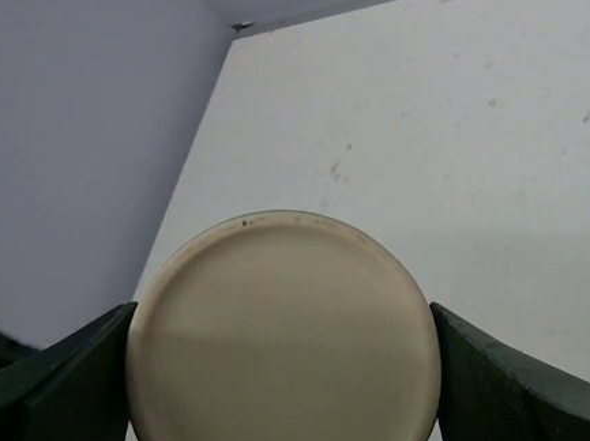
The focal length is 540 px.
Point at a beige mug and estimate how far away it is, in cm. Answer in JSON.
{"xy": [285, 368], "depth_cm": 12.4}
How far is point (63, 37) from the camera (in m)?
0.710
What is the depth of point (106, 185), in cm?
77.4
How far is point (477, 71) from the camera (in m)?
0.536
